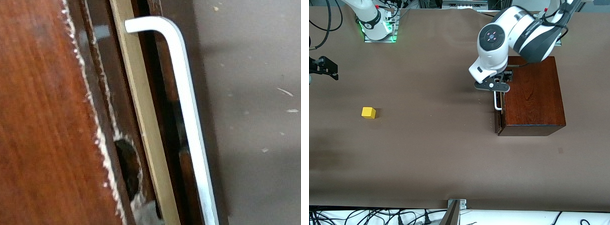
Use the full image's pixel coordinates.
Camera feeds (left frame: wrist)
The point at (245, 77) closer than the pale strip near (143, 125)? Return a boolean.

False

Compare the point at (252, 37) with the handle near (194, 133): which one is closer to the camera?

The handle near (194, 133)

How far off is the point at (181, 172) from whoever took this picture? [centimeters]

27.5 centimeters

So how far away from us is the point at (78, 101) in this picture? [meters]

0.199 meters

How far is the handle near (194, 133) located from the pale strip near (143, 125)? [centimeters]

3.2 centimeters

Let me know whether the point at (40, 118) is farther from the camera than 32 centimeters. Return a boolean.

False

